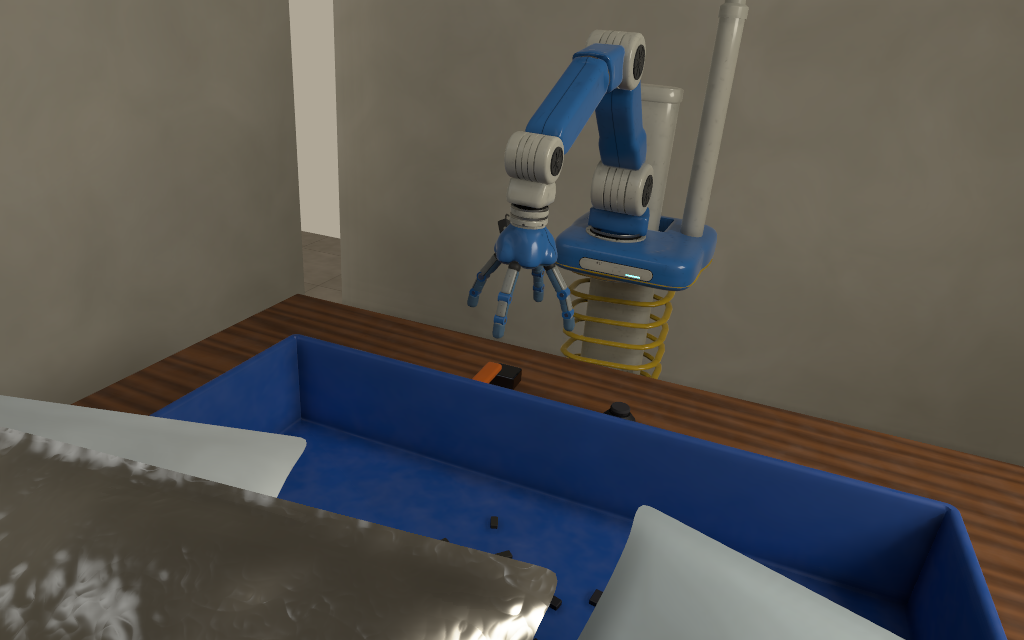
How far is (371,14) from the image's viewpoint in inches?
111.63

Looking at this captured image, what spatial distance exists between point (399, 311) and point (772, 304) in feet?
5.755

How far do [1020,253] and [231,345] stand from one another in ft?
8.293

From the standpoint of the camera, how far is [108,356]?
2.086 meters

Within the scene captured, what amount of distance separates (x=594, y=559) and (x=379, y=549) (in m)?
0.487

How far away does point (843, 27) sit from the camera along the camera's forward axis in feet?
7.343

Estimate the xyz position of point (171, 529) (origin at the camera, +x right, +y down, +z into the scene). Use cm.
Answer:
(-23.3, 14.3, 45.1)

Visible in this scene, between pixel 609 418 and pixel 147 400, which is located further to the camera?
pixel 147 400

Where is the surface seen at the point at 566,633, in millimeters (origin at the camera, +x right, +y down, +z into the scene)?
(63, 363, 763)

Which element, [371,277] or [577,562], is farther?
[371,277]

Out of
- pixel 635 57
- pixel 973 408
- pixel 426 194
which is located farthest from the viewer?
pixel 426 194

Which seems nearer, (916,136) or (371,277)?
(916,136)

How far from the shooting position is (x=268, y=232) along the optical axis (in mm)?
2658

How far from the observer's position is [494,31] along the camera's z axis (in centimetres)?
267.0

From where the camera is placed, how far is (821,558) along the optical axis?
86.3cm

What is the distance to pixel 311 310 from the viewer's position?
1578 millimetres

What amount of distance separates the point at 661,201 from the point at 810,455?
0.683 m

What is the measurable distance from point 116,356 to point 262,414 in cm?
139.9

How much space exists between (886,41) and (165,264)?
2.531 meters

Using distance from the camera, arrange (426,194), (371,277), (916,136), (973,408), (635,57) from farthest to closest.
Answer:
(371,277) → (426,194) → (973,408) → (916,136) → (635,57)

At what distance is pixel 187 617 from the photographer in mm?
400

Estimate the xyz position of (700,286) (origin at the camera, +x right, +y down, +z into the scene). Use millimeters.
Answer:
(780, -139, 2728)

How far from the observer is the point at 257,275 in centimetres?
265.1
